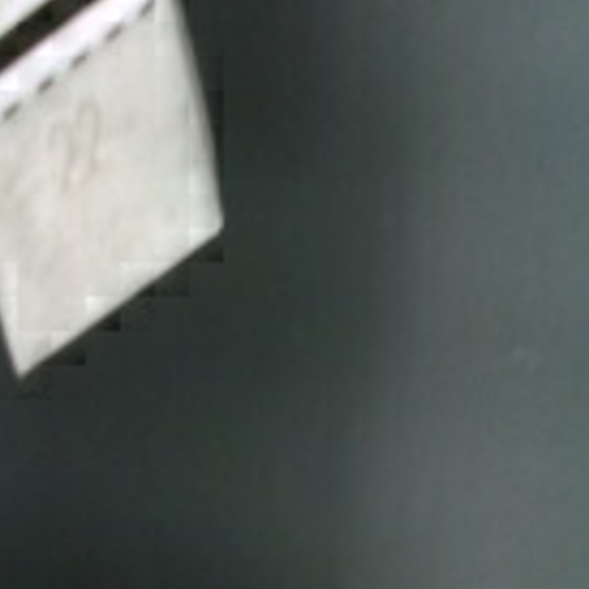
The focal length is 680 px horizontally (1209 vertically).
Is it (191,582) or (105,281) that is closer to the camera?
(105,281)

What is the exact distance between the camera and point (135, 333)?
123mm

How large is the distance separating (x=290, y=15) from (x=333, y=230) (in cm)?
2.3

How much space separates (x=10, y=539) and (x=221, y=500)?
41 mm

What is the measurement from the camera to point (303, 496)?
13.4 centimetres

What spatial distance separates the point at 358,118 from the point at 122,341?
4.8 centimetres

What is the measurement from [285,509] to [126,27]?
69mm

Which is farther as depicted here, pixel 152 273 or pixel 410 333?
pixel 410 333

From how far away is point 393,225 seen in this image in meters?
0.127

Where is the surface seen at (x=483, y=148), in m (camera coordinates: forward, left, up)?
(0.127, -0.034, 0.015)

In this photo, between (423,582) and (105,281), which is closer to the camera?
(105,281)

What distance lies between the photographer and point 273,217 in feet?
0.404

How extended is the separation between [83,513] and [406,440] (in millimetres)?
64

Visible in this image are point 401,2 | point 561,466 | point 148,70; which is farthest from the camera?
point 561,466

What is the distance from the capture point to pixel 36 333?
0.290ft

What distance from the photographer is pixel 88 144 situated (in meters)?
0.086

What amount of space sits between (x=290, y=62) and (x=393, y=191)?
23mm

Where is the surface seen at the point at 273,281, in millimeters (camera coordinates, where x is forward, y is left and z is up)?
(125, 4, 1)

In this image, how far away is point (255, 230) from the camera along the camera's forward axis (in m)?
0.123

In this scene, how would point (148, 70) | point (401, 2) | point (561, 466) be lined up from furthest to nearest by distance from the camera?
1. point (561, 466)
2. point (401, 2)
3. point (148, 70)

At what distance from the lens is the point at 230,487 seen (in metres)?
0.131

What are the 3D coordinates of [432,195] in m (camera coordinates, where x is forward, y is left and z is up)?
(0.127, -0.025, 0.010)

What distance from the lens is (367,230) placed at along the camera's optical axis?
0.126m
